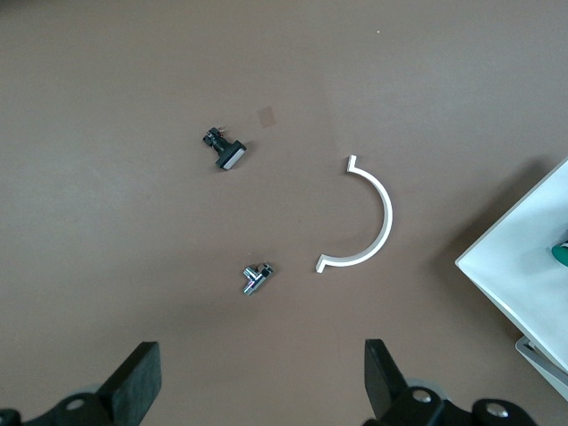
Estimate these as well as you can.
**what is distance of the spot at 286,257 to the camera
Write numbers in words.**
Fifty-seven centimetres

**Taking depth into account, what's the distance between the spot at 346,21 and the spot at 20,31? Write numbers in words.**
Fifty-one centimetres

**How far does the spot at 491,189 sit from the spot at 524,347? Write numbers in words.**
Twenty-seven centimetres

**how far away is the spot at 448,146 from the camera in this shot
Write numbers in words.**
Fifty-five centimetres

**In this picture, how far from the camera is the spot at 524,347? Write numbers in words.**
Fifty-six centimetres

**I'd like the distance from the camera to the spot at 76,107. Write numbers in words.**
Fifty-six centimetres

